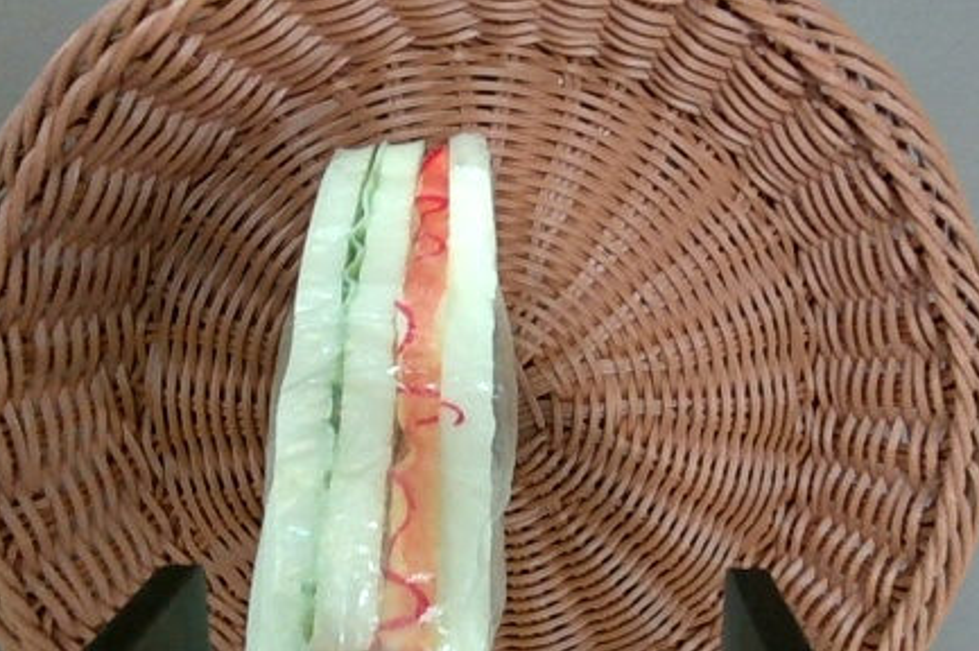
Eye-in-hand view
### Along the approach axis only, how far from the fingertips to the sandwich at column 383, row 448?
Around 3.4 cm to go.

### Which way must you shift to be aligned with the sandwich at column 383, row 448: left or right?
For the sandwich at column 383, row 448, it's left.

